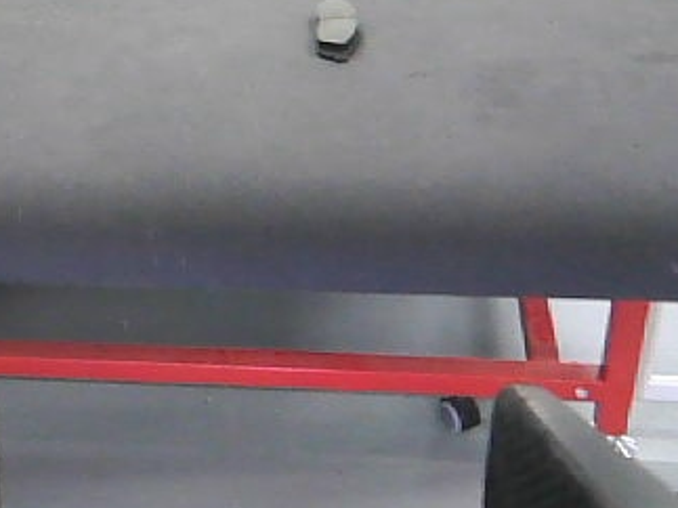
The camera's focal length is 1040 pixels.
Can you tell how far the conveyor seen at column 202, row 137 is from the camera? I need it in centimeters. Round it. Answer: I'd estimate 71cm.
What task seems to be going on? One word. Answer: Picking
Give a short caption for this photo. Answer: A small pale object sits on a grey surface above a red metal frame.
For this image, is the spot at column 355, row 418 less than 220cm away from the camera? Return a boolean. Answer: True
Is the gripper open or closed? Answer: Can't tell from this view
